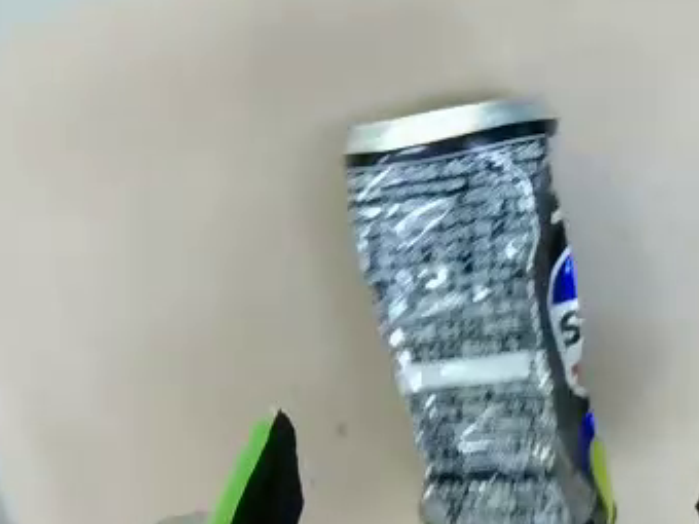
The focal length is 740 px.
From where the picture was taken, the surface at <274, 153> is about twenty-one centimetres away.
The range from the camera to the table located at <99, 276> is twenty-two centimetres.
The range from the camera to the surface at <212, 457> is twenty-two centimetres.
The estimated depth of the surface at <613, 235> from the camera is twenty centimetres.
